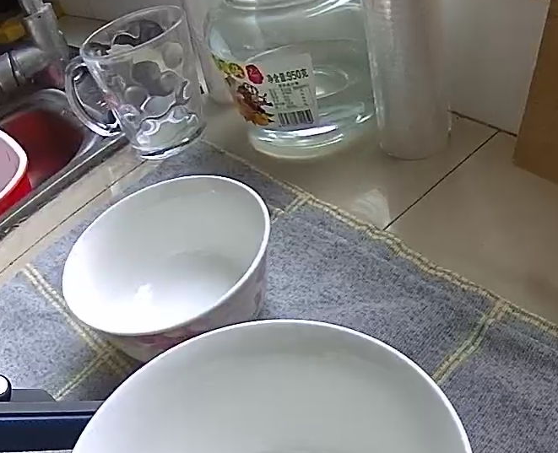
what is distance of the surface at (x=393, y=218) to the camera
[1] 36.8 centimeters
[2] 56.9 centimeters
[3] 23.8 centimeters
1
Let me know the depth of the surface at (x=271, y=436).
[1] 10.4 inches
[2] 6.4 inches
2
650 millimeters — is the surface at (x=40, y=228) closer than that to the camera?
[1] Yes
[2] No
1
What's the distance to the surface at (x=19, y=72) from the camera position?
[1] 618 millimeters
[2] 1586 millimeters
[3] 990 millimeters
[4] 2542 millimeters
1
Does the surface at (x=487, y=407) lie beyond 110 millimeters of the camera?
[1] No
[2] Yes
2
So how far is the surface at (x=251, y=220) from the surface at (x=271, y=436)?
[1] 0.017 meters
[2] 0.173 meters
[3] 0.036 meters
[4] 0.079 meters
2
